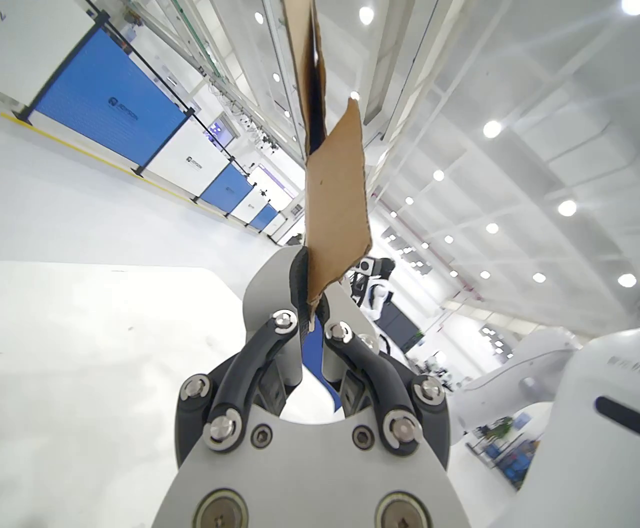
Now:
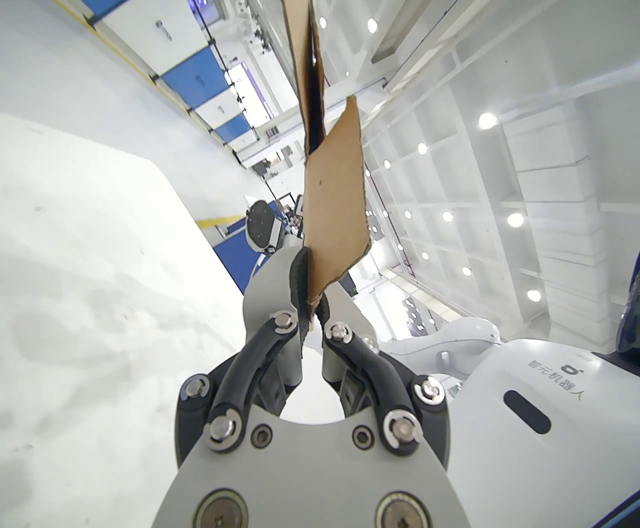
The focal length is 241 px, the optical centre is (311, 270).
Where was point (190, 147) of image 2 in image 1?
[232, 243]
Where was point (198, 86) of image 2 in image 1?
[229, 194]
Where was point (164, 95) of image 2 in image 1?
[204, 210]
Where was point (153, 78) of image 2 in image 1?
[193, 199]
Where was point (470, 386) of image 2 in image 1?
[559, 405]
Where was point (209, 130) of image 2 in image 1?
[245, 225]
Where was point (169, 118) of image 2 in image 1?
[211, 226]
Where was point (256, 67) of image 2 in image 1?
[271, 164]
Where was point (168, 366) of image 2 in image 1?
hidden
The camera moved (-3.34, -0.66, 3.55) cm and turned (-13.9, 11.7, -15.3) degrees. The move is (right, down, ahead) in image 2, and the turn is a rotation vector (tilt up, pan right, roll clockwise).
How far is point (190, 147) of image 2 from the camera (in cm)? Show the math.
Match in image 1: (232, 243)
Lens distortion: small
With the camera's turn undone = (232, 243) rotated by (13.9, -11.7, 15.3) degrees = (185, 144)
Parallax in x = 185 - 190 = -5 px, too small to triangulate
Depth by eye: about 354.1 cm
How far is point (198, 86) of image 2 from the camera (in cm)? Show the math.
Match in image 1: (229, 194)
Lens distortion: too large to triangulate
Depth by eye: about 394.8 cm
